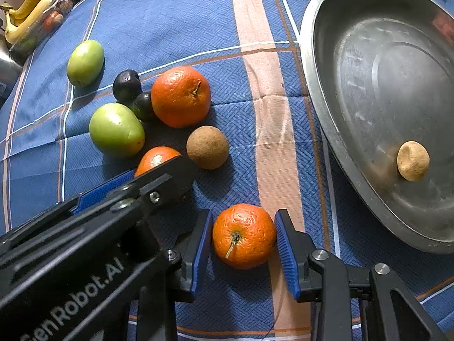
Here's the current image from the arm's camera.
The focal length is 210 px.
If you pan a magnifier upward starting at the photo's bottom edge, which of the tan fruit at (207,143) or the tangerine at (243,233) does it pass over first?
The tangerine
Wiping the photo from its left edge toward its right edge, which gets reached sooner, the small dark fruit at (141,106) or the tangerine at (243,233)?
The small dark fruit
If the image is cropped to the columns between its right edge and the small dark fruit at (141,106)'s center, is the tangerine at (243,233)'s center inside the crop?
Yes
